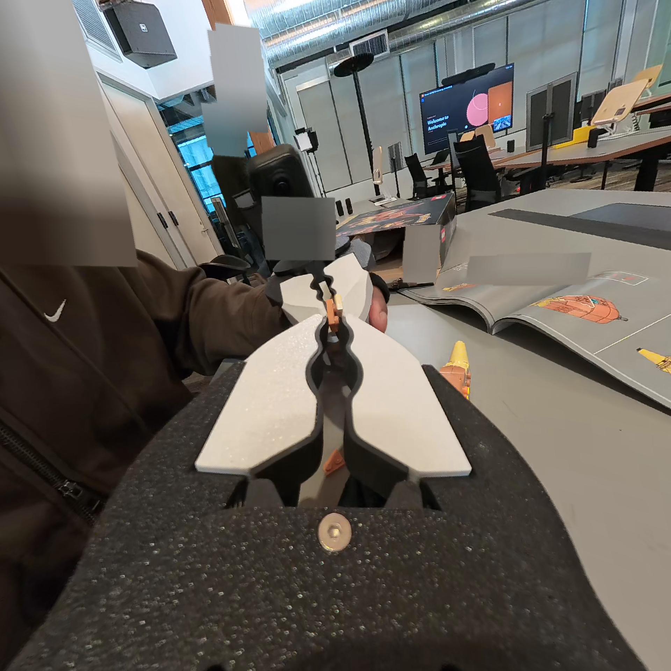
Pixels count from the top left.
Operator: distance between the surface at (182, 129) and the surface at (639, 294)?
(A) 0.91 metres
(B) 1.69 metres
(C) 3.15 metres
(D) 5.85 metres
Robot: (D)
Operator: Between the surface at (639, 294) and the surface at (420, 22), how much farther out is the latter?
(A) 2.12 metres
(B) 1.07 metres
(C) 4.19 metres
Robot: (C)
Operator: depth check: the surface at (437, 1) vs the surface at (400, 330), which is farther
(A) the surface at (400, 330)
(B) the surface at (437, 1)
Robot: (B)
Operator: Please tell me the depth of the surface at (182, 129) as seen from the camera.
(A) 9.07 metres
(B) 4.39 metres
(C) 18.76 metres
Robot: (B)
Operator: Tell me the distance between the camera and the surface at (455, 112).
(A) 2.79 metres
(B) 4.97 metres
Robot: (B)
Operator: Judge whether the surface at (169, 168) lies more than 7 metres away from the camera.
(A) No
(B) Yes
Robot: (A)
